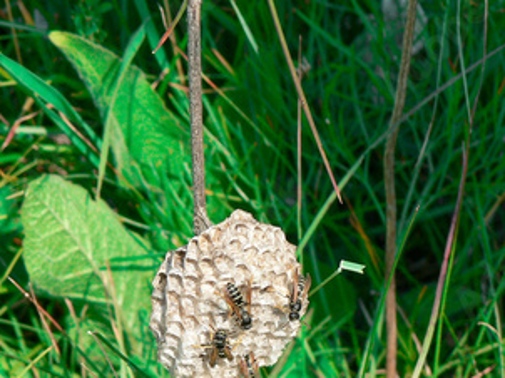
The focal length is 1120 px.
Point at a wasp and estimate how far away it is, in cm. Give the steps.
Position in the image: (298, 295)
Endpoints: (293, 320), (298, 268)
Apparent size = sqrt((298 - 293)**2 + (320 - 268)**2) = 52 px
Physical size ~ 1.5 cm
Distance = focal length * physical size / apparent size = 1120 * 1.5 / 52 = 32.3 cm
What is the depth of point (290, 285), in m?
0.31
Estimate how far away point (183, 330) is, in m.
0.31
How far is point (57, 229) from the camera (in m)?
0.43
